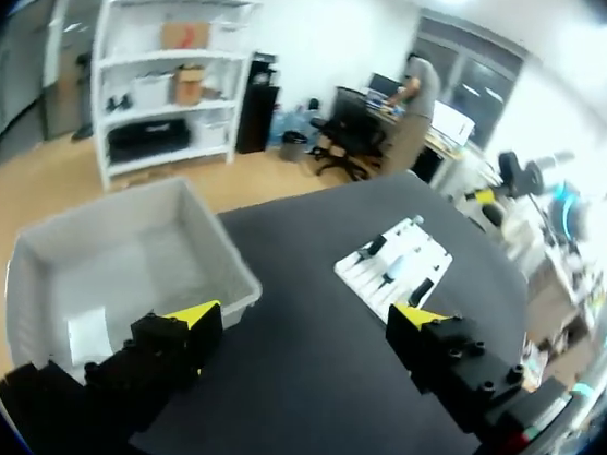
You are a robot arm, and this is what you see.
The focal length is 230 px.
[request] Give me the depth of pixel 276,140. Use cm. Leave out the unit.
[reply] 232.4
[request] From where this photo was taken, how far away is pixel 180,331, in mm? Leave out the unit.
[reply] 67
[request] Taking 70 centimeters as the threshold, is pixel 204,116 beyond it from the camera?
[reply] yes
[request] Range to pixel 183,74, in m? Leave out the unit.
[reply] 1.104
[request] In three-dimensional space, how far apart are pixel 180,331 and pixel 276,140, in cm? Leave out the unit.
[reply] 246.9
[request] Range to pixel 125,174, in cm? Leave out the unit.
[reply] 142.4
